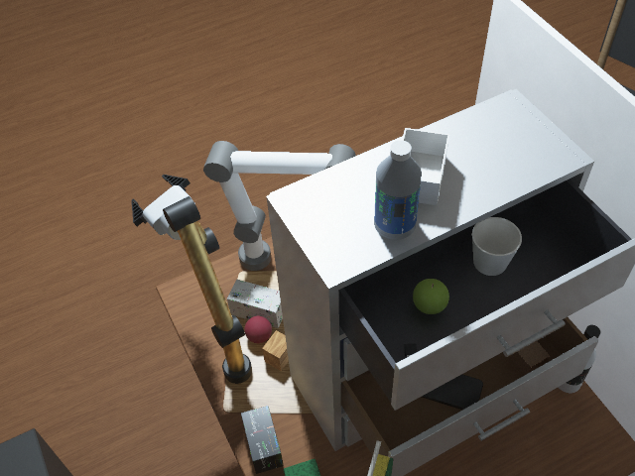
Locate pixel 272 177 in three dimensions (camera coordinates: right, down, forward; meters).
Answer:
(-0.190, -0.257, 3.165)

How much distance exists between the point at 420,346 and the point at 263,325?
0.620 meters

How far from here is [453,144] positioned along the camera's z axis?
1332 mm

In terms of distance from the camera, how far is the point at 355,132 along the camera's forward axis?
10.858ft

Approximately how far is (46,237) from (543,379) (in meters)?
2.190

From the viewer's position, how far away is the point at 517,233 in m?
1.311

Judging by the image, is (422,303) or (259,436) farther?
(259,436)

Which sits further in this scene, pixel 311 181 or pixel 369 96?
pixel 369 96

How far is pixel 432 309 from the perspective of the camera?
4.158 feet

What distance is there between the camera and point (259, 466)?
162.1cm

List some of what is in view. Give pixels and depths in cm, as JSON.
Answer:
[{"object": "box", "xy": [262, 439], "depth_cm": 161.8}, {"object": "block", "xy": [276, 351], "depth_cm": 175.8}]

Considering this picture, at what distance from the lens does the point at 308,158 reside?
173.1 centimetres

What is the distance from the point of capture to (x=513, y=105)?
1.387 meters

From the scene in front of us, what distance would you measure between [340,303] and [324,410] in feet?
1.421

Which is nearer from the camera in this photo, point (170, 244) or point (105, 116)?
point (170, 244)

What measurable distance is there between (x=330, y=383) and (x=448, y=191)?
17.04 inches

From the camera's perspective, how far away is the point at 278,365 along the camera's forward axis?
5.845 ft

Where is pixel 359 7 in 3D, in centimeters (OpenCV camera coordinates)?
(21.7, -118.7, 386.1)
